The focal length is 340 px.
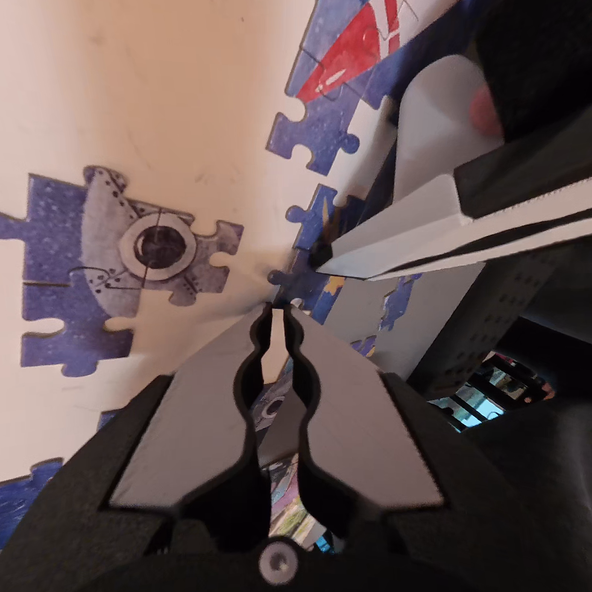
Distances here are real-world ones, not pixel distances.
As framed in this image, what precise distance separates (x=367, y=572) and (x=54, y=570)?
48mm

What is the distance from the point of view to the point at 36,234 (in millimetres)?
88

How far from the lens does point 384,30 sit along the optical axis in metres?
0.125

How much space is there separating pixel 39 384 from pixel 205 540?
88 mm

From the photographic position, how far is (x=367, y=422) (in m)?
0.078

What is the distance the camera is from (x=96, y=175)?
0.091 metres

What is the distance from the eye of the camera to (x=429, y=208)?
10.7cm

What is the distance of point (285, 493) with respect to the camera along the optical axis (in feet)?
1.002

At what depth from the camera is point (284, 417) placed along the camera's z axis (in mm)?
227

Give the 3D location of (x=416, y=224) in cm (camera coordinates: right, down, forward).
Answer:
(3.6, -2.1, 11.0)

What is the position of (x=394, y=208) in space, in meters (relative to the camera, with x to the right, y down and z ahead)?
(0.031, -0.027, 0.117)

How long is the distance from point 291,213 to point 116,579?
12.1 cm

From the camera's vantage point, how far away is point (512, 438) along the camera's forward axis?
276 millimetres

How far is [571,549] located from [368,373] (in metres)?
0.227

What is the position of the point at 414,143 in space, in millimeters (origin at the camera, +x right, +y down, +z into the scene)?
(39, -49, 124)

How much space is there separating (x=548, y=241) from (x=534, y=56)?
0.071 m

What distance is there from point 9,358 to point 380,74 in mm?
153

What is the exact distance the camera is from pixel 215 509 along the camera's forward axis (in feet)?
0.203
